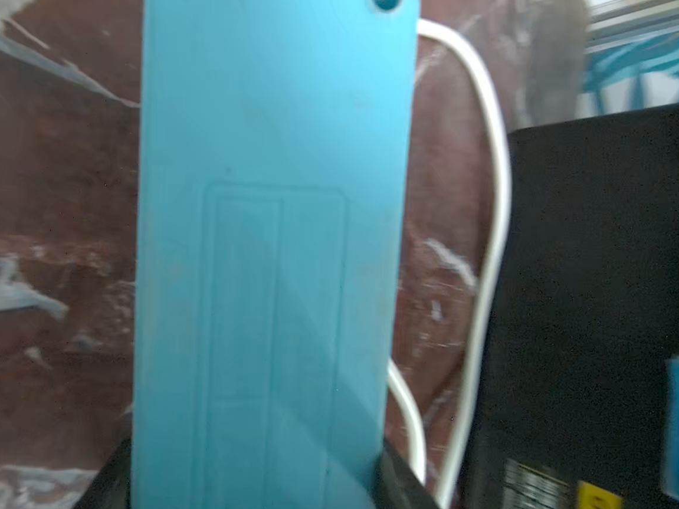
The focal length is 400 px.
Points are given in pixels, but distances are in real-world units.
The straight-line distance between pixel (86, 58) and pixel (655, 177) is 298 millimeters.
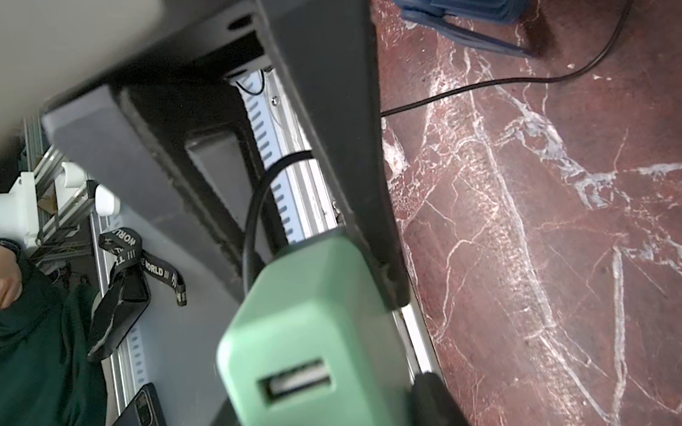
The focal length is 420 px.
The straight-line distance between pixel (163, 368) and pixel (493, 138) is 520 millimeters.
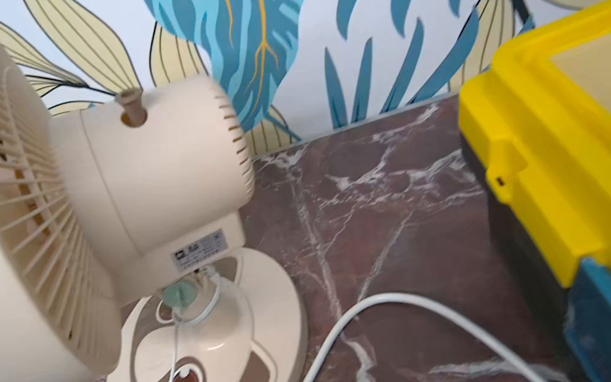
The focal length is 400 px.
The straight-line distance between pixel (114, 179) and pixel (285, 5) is 344 millimeters.
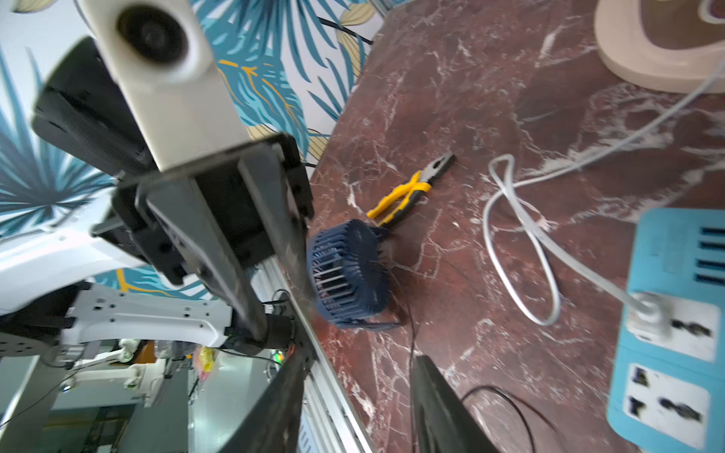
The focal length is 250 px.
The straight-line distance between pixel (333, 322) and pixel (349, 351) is 114 millimeters.
